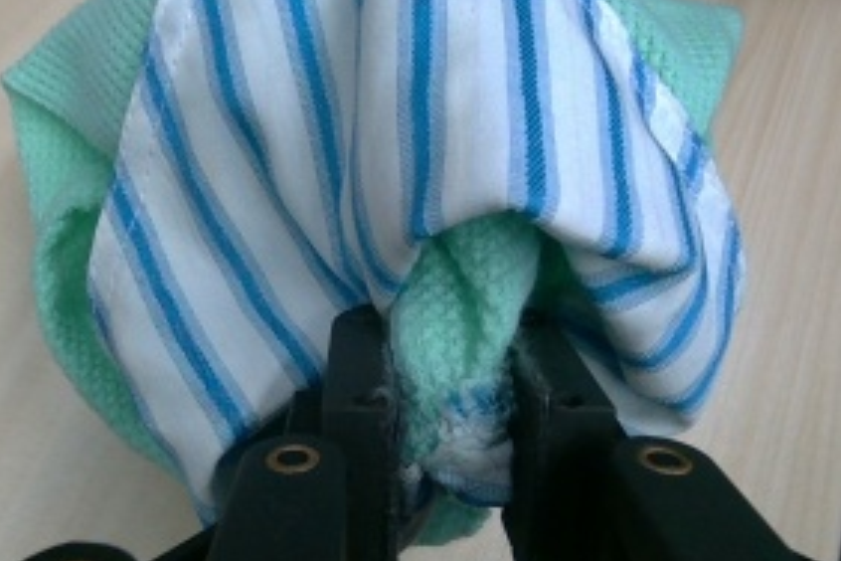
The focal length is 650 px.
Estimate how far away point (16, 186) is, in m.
0.180
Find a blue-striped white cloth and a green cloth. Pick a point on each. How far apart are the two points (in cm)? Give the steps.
Blue-striped white cloth: at (380, 99), depth ≈ 7.8 cm
Green cloth: at (481, 267), depth ≈ 8.6 cm
Difference in the image plane ≈ 2.4 cm
Depth difference = 8.6 − 7.8 = 0.8 cm
Straight-line distance = √(difference in the image plane² + depth difference²) = √(2.4² + 0.8²) = 2.5 cm
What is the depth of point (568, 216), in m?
0.075
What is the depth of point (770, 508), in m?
0.184
